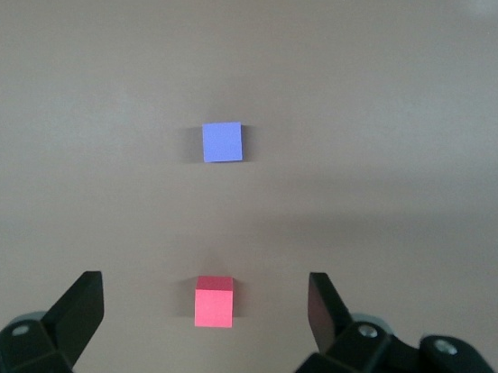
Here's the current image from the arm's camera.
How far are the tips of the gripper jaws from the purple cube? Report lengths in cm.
approximately 39.8 cm
